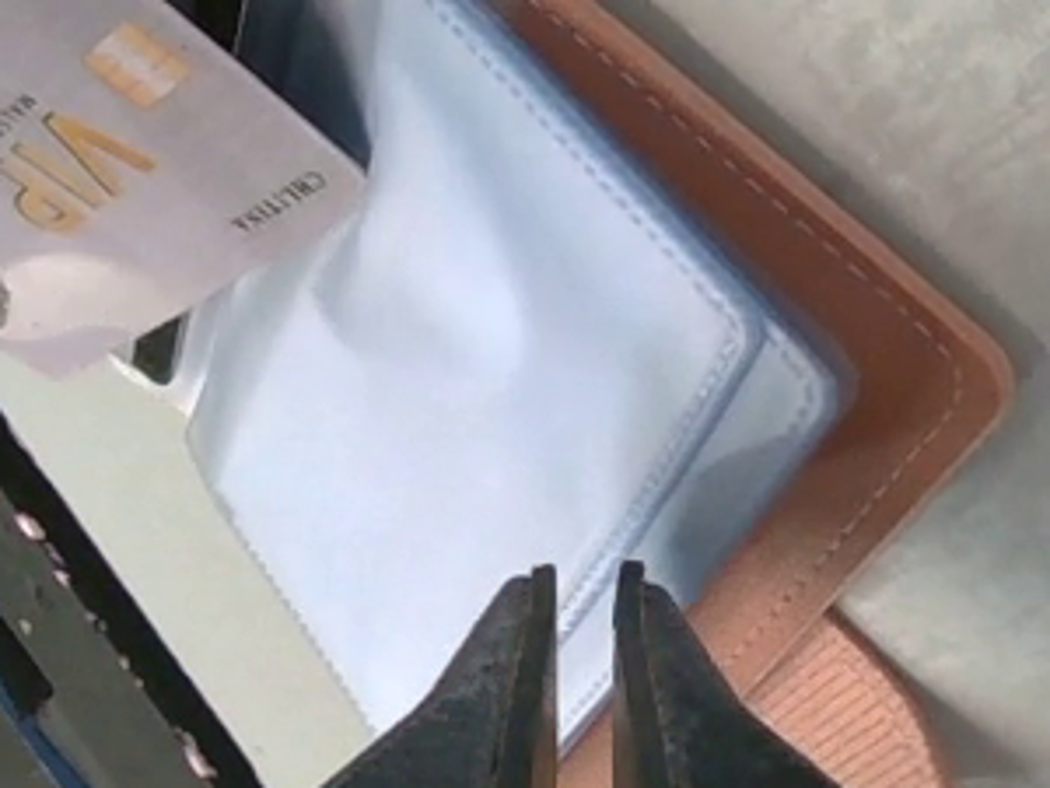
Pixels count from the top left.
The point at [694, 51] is 0.0 centimeters above the tabletop.
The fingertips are 2.2 centimeters off the tabletop.
